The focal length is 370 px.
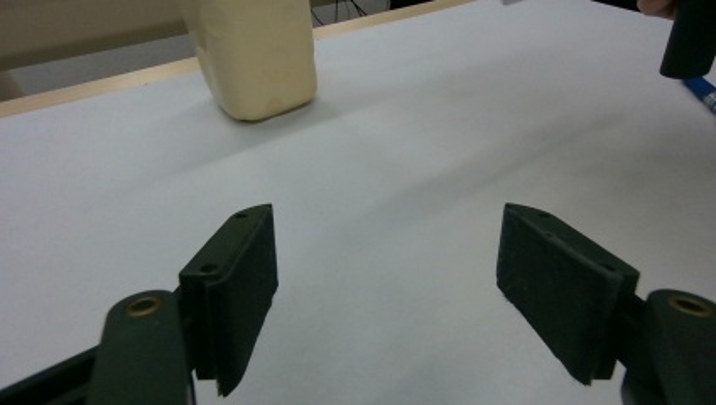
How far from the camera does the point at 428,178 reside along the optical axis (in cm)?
25.6

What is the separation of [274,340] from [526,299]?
0.123 metres

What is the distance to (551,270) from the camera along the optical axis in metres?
0.082

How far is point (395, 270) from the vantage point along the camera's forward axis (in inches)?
7.90

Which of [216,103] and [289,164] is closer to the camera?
[289,164]

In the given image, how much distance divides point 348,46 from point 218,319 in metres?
0.422

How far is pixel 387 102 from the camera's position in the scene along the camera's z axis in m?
0.334

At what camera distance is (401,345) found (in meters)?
0.170

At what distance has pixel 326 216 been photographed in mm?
232

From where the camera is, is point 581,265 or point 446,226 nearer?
point 581,265

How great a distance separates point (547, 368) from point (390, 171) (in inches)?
6.00

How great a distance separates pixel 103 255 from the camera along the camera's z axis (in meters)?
0.212

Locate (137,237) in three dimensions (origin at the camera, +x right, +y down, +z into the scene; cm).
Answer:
(-13.4, 2.1, 22.3)

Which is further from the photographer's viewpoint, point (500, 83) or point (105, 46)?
point (105, 46)

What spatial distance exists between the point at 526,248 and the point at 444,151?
198mm

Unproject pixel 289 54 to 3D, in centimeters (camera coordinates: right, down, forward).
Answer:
(-5.3, -11.5, 28.5)

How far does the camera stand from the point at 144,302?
65mm
